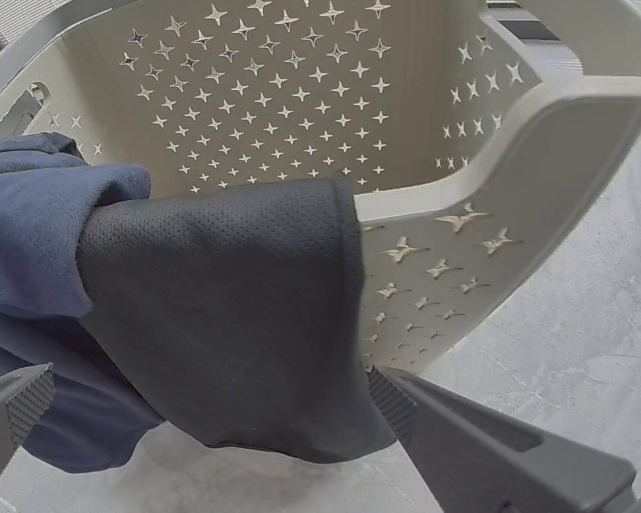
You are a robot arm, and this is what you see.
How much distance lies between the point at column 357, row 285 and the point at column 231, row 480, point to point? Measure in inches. 13.2
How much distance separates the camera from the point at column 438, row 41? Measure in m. 0.253
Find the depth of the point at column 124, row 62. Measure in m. 0.257
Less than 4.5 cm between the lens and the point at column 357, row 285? No
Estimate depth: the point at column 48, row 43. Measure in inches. 7.8
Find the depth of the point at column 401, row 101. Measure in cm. 32.1
